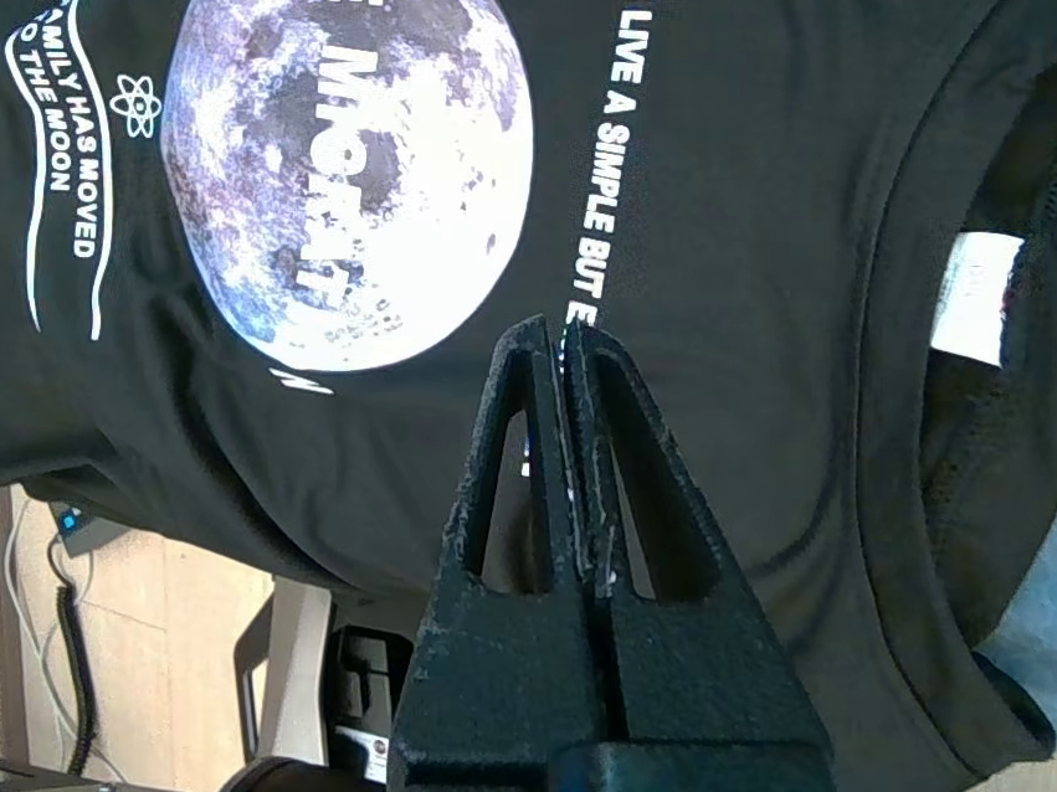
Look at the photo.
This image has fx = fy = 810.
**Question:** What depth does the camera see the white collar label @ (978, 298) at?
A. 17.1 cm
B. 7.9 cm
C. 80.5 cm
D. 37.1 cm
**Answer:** A.

